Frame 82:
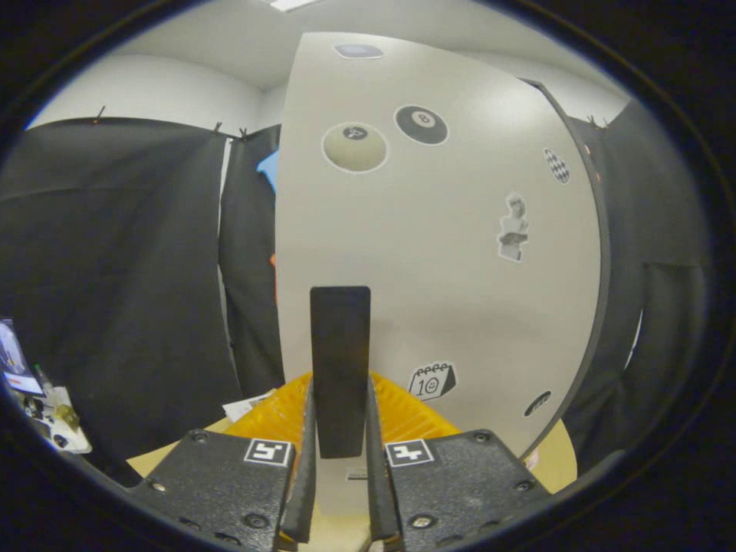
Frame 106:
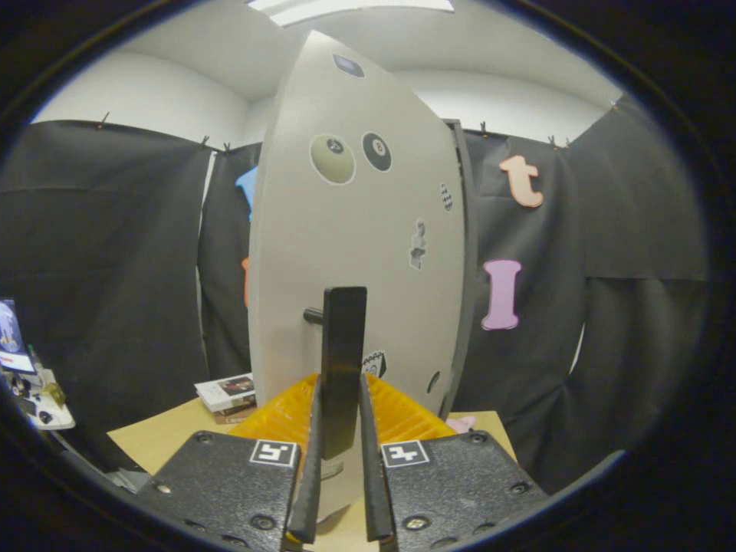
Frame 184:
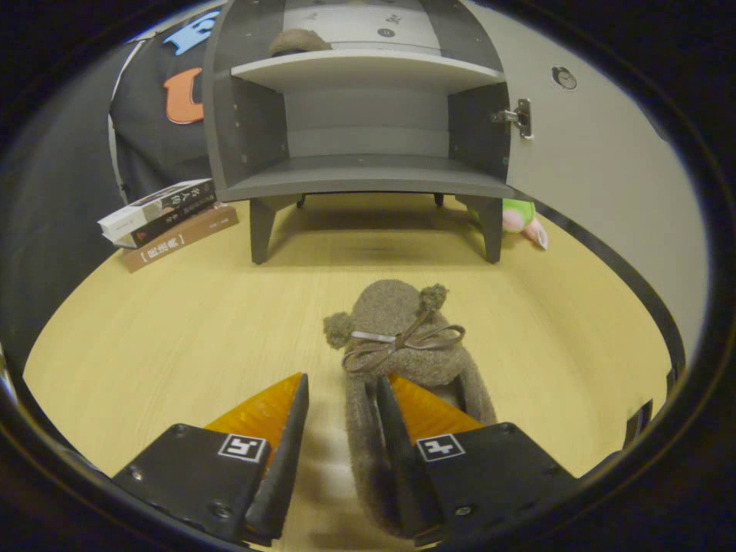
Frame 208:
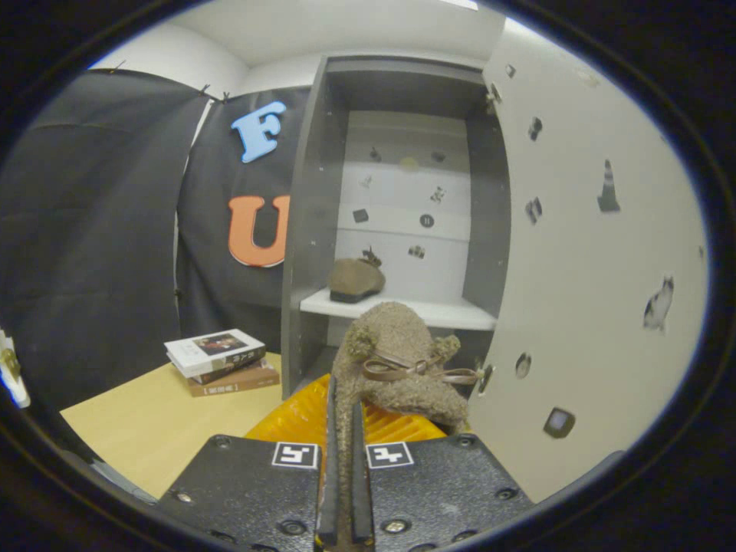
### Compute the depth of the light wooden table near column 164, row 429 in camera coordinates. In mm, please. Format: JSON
{"value_mm": 305}

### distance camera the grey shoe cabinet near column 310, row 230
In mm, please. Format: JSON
{"value_mm": 446}

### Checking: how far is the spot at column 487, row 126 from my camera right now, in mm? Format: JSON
{"value_mm": 420}

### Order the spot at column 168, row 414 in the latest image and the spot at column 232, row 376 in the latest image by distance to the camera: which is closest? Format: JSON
{"value": "spot at column 168, row 414 in the latest image"}

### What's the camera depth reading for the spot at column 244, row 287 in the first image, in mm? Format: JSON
{"value_mm": 1038}

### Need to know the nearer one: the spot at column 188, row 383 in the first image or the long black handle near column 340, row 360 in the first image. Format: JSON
{"value": "long black handle near column 340, row 360 in the first image"}

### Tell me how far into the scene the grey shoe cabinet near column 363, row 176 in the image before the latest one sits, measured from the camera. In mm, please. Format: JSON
{"value_mm": 245}

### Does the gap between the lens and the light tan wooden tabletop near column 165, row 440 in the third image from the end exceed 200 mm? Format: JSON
{"value": true}

